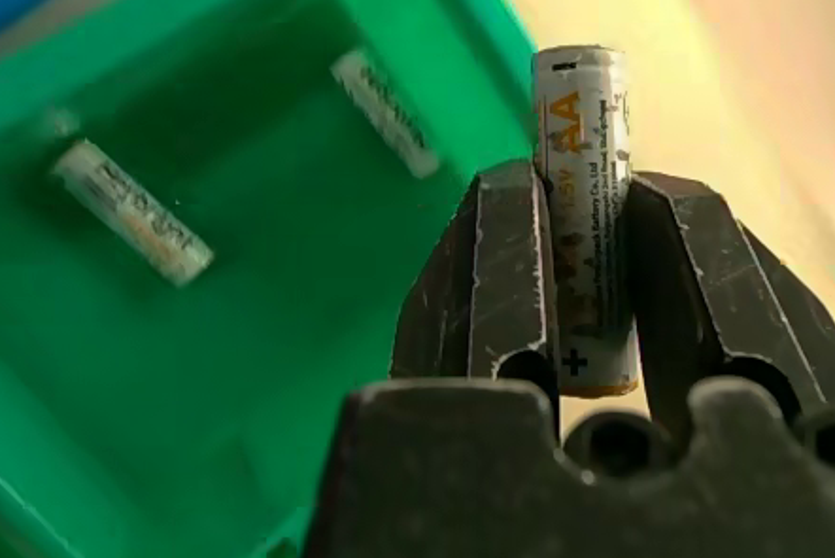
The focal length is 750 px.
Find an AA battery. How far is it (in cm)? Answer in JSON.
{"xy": [579, 110], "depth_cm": 10.3}
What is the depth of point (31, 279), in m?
0.196
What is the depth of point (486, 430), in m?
0.061
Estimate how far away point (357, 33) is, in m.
0.236
